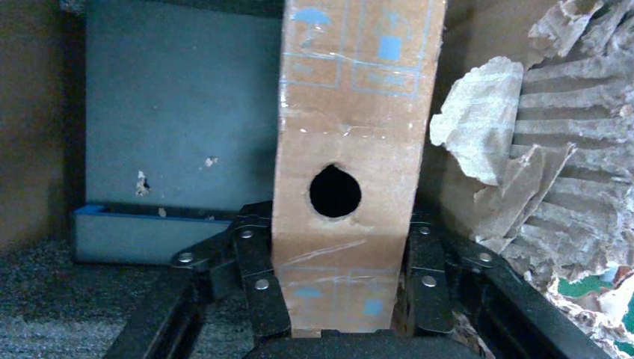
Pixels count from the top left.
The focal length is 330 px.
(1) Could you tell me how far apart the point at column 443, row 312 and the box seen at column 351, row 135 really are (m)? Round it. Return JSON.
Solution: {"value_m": 0.06}
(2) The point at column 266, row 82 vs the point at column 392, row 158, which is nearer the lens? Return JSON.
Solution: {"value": "point at column 392, row 158"}
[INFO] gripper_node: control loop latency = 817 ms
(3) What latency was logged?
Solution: The logged control loop latency was 817 ms.
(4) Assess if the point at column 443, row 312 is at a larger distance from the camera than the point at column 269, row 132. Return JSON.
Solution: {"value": false}
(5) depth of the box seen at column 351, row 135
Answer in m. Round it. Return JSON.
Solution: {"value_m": 0.10}
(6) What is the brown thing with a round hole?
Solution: A piece of cardboard packaging
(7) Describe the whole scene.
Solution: A black gripper holds a brown cardboard piece with a round dark hole and faint blue printing. Torn, ridged cardboard lies on the right, and a dark blue-grey flat object with a few light scraps on it is on the left. A dark, rough-textured surface shows at the lower left.
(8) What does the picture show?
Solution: A close view of a black gripper holding a brown cardboard piece, with torn corrugated cardboard to one side and a dark blue-grey object to the other.
